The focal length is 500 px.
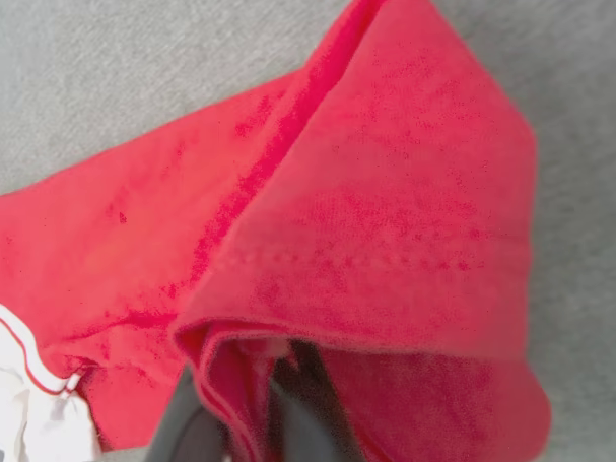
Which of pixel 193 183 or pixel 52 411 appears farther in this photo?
pixel 52 411

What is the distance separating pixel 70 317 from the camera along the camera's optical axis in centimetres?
25.3

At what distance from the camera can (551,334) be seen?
136 mm

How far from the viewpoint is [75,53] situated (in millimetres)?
262

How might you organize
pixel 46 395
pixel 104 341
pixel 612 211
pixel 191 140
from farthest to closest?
1. pixel 46 395
2. pixel 104 341
3. pixel 191 140
4. pixel 612 211

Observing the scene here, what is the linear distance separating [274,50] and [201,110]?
37 millimetres

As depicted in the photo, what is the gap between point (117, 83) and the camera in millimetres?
238

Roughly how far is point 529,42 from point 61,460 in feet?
1.041

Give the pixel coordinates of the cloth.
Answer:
[351, 220]

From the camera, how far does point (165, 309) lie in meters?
0.203

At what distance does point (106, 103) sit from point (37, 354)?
158mm

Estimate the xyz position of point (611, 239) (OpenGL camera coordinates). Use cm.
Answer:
(7.3, -0.2, -12.8)

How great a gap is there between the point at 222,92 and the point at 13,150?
20.4 centimetres

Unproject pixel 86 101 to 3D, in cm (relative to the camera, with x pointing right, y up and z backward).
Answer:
(-11.7, 6.9, -25.6)

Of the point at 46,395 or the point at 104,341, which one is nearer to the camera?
the point at 104,341

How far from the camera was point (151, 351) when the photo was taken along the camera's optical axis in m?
0.213

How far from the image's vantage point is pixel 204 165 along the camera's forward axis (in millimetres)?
193

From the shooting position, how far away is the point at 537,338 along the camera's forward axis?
0.454 feet
